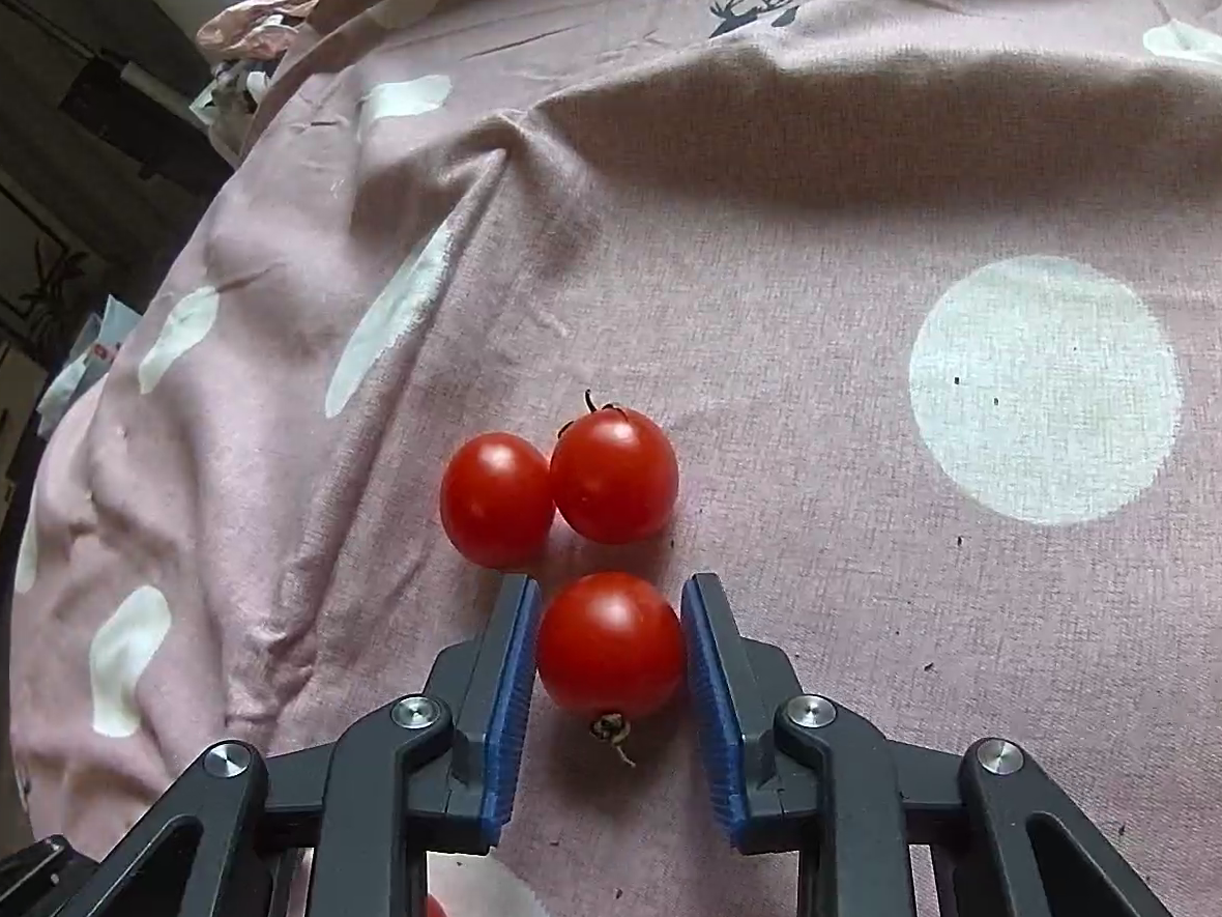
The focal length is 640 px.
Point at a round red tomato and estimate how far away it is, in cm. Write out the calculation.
Pixel: (496, 483)
Endpoints: (497, 433), (497, 568)
Span in pixels = 568 - 433 = 135 px
Actual span: about 2.9 cm
Distance = focal length * actual span / span in pixels = 640 * 2.9 / 135 = 13.7 cm
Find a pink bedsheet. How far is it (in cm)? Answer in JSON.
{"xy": [951, 117], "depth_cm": 13.6}
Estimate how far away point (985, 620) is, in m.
0.101
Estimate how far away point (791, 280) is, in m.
0.157
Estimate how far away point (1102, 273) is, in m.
0.119
